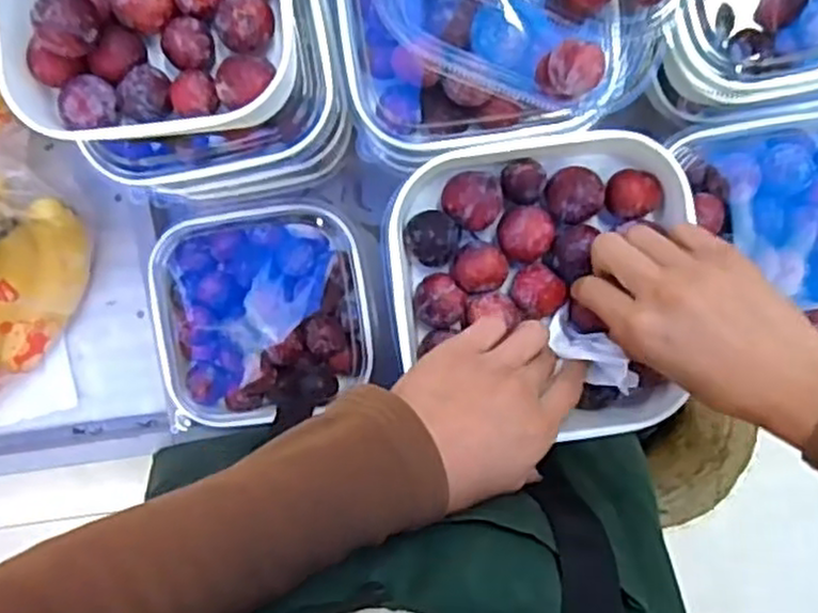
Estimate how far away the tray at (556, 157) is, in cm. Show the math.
Edge pixels: (385, 217), (697, 219)
Real size ≈ 18.0 cm
Size in pixels = sqrt((697 - 385)^2 + (219 - 217)^2) = 312 px
Focal length ≈ 770 px
Depth = focal length * real size / size in pixels = 770 * 18.0 / 312 = 44.4 cm
